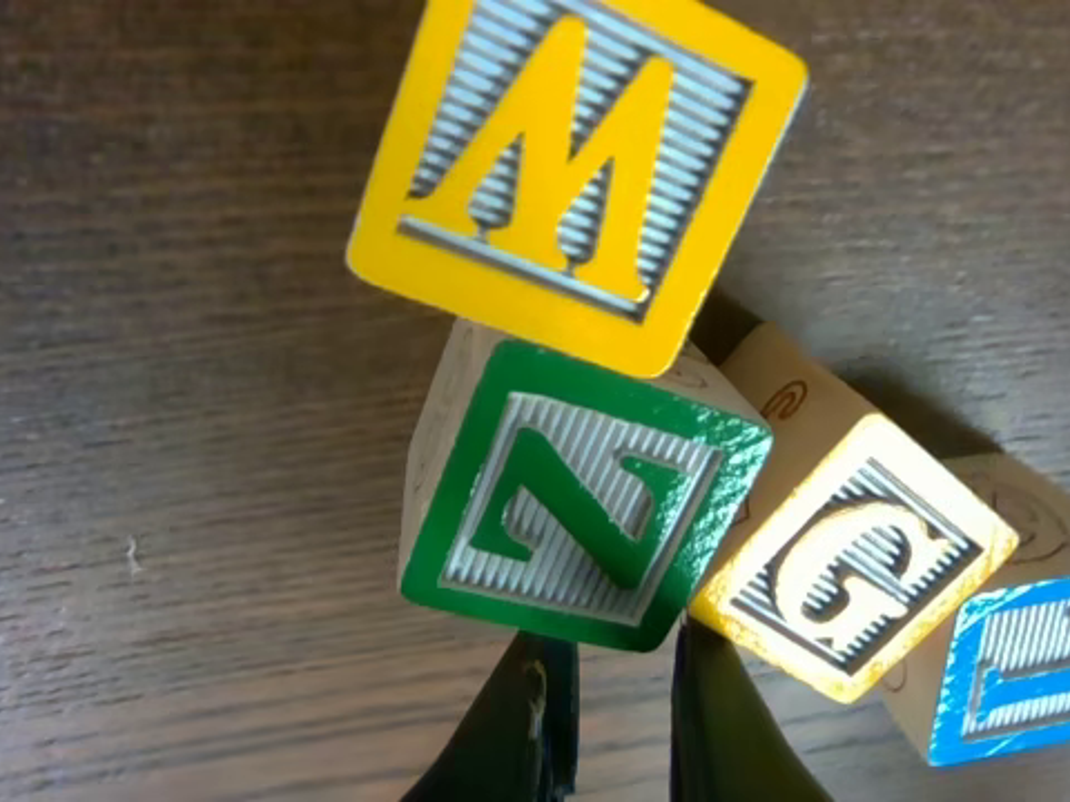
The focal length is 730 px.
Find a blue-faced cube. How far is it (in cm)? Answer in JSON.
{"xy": [1015, 682], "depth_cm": 9.4}
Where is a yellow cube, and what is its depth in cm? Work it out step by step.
Position in the image: (589, 119)
Edges: (400, 94), (742, 218)
Size in pixels = √((742 - 400)² + (218 - 94)²) = 364 px
True size ≈ 3.0 cm
Depth = focal length · true size / size in pixels = 730 · 3.0 / 364 = 6.0 cm
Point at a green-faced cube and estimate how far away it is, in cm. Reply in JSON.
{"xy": [580, 475], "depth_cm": 7.1}
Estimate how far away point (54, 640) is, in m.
0.10
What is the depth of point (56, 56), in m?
0.07
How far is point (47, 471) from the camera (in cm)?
9.2
